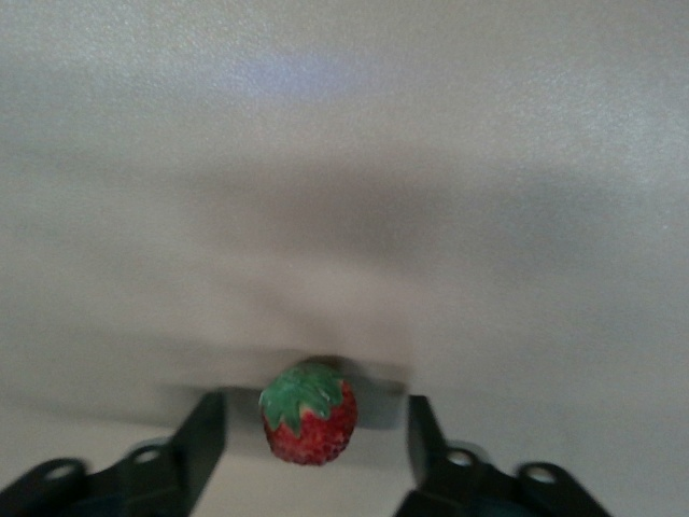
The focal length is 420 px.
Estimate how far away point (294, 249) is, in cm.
13.7
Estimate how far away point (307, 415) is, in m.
0.13
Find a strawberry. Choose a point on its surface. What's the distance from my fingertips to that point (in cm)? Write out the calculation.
Where the fingertips would meet: at (319, 411), depth ~ 16.4 cm
Strawberry: at (307, 404), depth ~ 12.8 cm
Ahead = object depth - fingertip depth = 12.8 - 16.4 = -3.6 cm
Right of the fingertips ~ -0.1 cm
Down from the fingertips ~ -1.5 cm
Straight-line distance = sqrt(ahead**2 + right**2 + down**2) = sqrt((-3.6)**2 + (-0.1)**2 + (-1.5)**2) = 3.9 cm
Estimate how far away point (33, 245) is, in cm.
13.3
